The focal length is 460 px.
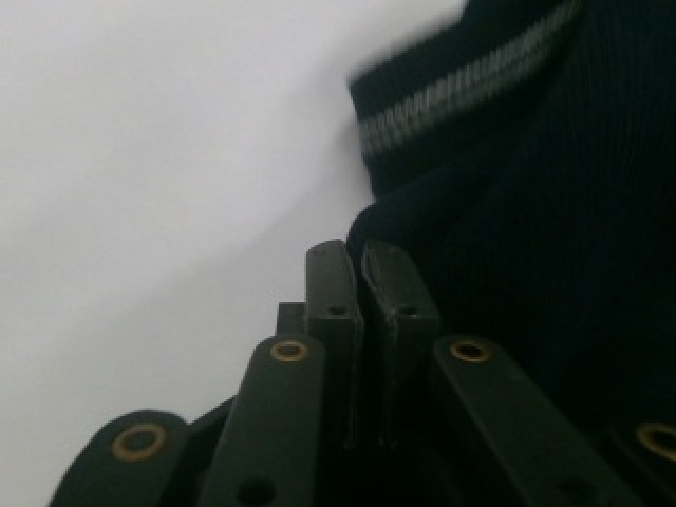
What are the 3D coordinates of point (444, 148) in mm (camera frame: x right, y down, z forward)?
(33, -33, 146)

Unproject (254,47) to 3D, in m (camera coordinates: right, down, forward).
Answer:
(-0.029, -0.071, 0.157)

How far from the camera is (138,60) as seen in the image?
0.487 ft

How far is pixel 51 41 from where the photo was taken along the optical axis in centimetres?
14.5

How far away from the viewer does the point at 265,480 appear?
51 mm

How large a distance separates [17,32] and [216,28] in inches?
2.56

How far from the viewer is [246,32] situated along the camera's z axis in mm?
158

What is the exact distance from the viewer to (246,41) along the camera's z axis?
0.515ft

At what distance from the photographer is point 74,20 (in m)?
0.148

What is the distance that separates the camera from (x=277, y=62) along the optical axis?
157mm

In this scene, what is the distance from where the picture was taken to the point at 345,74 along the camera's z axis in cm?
15.9

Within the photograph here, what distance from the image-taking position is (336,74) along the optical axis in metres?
0.159

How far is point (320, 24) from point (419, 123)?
0.054 meters

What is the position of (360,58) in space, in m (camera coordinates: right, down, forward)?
(0.008, -0.069, 0.163)
